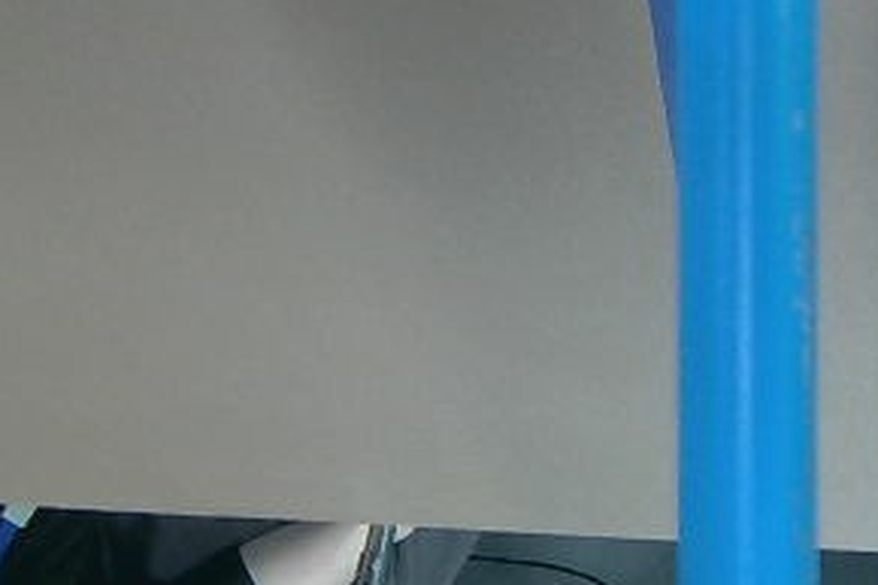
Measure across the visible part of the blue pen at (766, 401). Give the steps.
Real span ≈ 1.2 cm
Edges: (683, 402), (814, 401)
Span in the image = sqrt((814 - 683)^2 + (402 - 401)^2) = 131 px
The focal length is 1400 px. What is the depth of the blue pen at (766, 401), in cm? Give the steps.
Depth = focal length * real span / span in the image = 1400 * 1.2 / 131 = 12.8 cm
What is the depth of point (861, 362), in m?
0.49
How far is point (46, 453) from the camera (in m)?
0.62
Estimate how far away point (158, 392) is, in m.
0.57
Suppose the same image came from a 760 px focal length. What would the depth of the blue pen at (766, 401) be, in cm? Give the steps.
Depth = focal length * real span / span in the image = 760 * 1.2 / 131 = 7.0 cm
